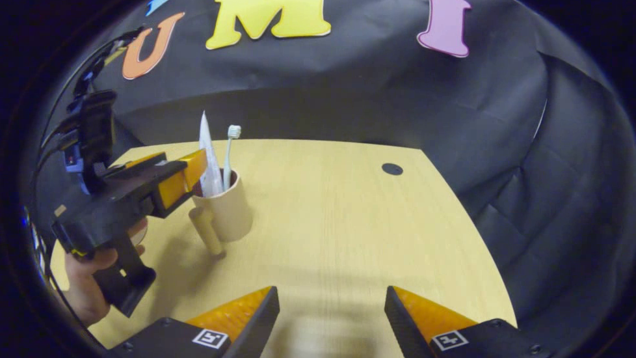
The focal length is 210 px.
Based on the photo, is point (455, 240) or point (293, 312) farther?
point (455, 240)

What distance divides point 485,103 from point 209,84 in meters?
0.826

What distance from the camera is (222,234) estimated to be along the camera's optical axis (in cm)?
28.7

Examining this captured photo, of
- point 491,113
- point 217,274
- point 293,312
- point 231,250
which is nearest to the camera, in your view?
point 293,312

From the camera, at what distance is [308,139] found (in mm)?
626

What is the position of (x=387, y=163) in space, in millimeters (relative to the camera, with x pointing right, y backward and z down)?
(183, -528, -51)

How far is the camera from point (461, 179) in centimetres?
59.2

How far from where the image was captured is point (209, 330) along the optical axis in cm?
6.5

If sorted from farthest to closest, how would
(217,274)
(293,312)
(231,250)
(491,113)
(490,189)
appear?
1. (490,189)
2. (491,113)
3. (231,250)
4. (217,274)
5. (293,312)

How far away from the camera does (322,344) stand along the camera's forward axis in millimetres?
166

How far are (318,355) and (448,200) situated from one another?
0.423 meters

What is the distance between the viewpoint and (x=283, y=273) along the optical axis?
0.258 meters

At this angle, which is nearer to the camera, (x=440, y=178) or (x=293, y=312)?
(x=293, y=312)

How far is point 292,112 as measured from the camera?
56.8cm

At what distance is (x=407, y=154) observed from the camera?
57.7 cm

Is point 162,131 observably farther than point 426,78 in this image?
Yes

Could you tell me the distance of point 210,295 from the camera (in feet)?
0.701

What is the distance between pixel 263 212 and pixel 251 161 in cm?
20.9

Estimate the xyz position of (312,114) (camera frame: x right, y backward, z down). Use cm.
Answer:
(-1.8, -56.9, -20.7)

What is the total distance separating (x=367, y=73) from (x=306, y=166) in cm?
32.0

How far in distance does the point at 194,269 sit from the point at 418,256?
13.73 inches

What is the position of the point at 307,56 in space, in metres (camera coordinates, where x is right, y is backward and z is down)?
(-0.034, -0.461, -0.366)

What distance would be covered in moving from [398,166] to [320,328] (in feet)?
1.497
